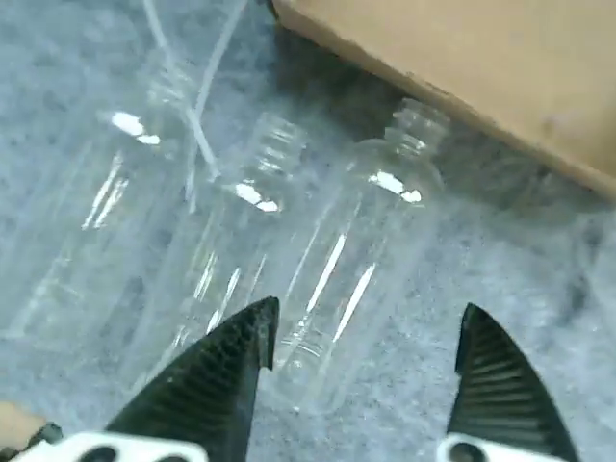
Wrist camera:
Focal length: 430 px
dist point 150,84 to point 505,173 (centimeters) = 13.9
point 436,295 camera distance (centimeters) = 17.6
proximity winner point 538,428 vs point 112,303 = point 538,428
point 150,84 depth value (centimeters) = 16.6
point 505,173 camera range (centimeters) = 16.5
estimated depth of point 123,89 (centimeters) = 16.7
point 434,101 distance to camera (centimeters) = 13.9
